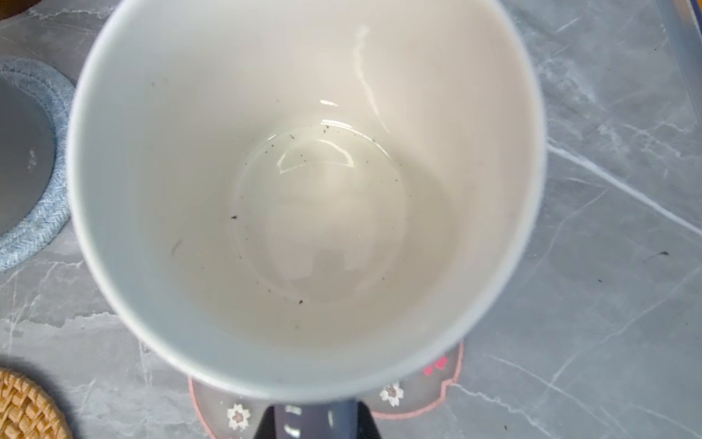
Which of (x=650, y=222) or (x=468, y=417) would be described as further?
(x=650, y=222)

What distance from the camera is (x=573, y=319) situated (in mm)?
183

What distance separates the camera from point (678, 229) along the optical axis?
19.4 cm

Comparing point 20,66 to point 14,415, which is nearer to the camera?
point 14,415

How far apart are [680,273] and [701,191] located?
0.130 feet

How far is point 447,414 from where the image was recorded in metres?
0.172

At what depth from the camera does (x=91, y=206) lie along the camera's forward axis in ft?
0.216

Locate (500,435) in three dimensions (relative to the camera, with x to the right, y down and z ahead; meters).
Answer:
(0.060, 0.082, 0.172)

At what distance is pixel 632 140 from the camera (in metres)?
0.202

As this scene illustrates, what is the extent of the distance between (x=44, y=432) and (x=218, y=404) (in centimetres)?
7.2

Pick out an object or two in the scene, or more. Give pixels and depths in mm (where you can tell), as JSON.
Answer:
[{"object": "blossom coaster", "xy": [232, 418], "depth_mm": 165}, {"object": "white-lined lavender mug", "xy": [303, 133]}]

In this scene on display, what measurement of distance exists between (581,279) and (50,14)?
0.303 metres

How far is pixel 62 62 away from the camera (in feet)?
0.650

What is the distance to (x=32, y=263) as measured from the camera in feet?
0.580

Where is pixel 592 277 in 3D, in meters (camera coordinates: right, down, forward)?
(0.107, 0.023, 0.187)

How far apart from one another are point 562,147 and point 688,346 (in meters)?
0.094

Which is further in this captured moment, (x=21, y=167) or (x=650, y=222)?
(x=650, y=222)

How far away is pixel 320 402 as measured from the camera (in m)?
0.067
